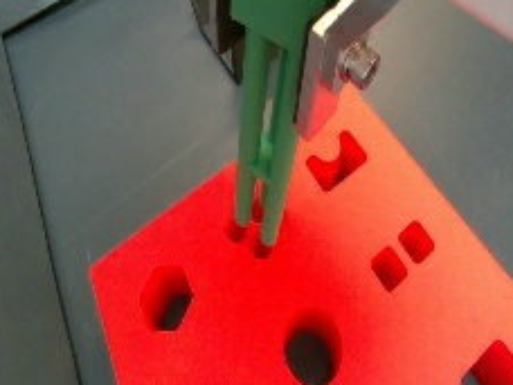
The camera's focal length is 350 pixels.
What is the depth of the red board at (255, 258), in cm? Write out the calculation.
True size ≈ 25.6 cm
Endpoints: (106, 258), (491, 258)
Size in pixels = 491 - 106 = 385 px
Depth = focal length * true size / size in pixels = 350 * 25.6 / 385 = 23.3 cm
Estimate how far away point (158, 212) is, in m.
0.315
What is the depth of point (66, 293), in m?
0.288
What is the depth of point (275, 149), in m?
0.178
